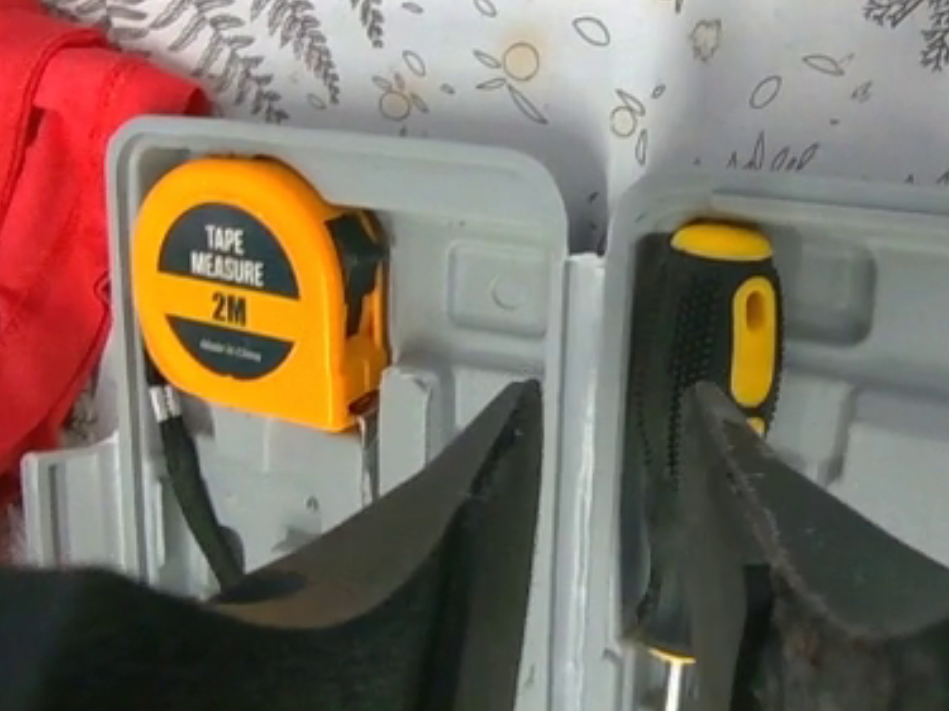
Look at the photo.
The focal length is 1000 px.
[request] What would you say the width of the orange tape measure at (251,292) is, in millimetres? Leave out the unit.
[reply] 60
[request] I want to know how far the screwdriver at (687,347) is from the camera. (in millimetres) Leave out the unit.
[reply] 177
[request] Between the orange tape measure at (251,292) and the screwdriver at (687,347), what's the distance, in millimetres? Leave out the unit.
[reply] 100
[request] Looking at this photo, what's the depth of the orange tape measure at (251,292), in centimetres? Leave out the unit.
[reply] 21.6
